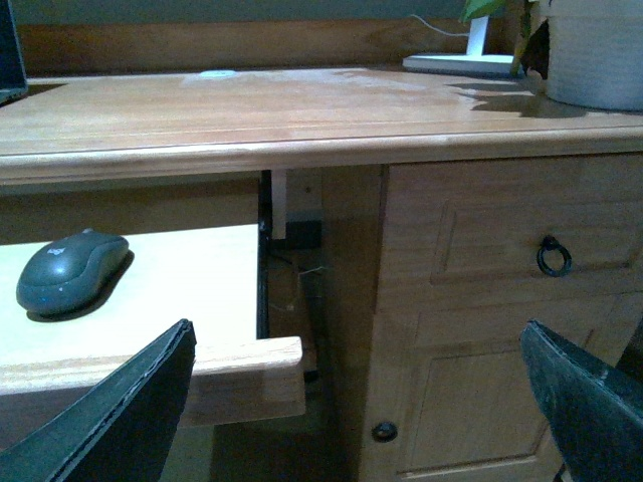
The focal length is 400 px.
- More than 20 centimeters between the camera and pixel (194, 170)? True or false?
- true
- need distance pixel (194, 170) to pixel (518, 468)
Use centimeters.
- It's about 74.5 centimeters.
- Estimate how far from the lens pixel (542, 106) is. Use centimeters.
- Pixel (542, 106) sits about 47.6 centimeters away.
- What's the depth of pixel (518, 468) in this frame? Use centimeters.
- 70.6 centimeters or so.
